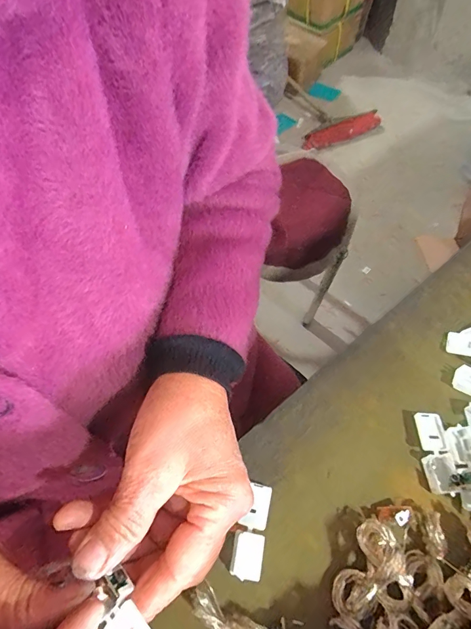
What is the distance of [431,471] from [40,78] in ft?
1.04

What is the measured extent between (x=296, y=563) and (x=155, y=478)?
4.86 inches

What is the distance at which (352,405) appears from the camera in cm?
29.4

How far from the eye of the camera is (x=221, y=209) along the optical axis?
283 mm

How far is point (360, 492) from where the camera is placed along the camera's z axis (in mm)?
264

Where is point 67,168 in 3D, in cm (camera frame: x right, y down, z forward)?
(-7.1, -6.2, 15.9)

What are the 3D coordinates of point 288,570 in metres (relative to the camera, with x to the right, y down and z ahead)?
(0.034, 0.165, 0.242)

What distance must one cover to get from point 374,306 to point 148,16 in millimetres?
1195

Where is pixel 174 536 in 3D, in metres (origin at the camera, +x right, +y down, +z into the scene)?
(-0.032, 0.116, 0.196)

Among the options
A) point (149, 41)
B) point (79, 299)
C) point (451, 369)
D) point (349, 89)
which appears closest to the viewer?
point (149, 41)

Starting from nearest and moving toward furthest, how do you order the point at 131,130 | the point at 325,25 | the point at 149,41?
the point at 149,41 → the point at 131,130 → the point at 325,25

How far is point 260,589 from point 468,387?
21.3 centimetres

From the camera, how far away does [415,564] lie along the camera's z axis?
240 millimetres

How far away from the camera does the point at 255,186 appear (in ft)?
0.99

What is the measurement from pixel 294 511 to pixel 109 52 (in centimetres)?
27.8

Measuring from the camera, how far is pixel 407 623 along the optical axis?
8.77 inches

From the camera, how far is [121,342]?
0.738 feet

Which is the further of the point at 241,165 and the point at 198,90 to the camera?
the point at 241,165

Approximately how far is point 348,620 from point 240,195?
0.29m

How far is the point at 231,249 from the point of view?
0.27 meters

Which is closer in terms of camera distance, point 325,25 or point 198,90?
point 198,90

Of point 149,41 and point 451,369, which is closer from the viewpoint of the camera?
point 149,41

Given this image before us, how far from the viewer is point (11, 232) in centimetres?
16.3
